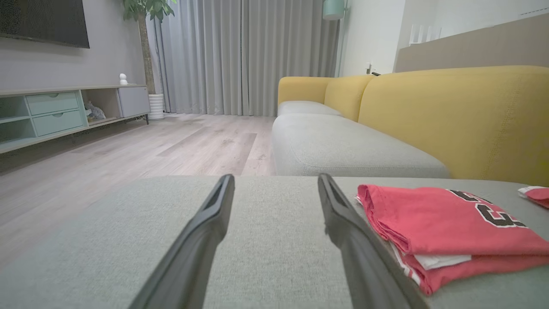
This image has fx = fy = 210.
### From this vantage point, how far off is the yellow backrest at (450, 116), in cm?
76.2

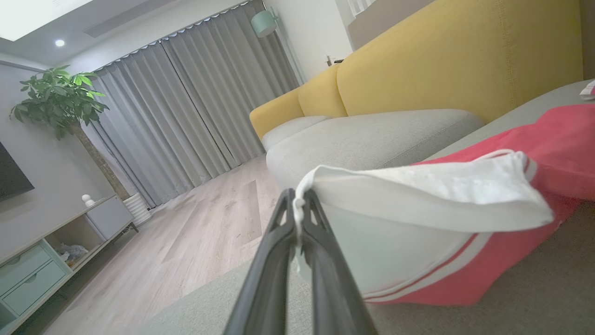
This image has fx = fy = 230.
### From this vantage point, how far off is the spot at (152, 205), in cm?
350.8

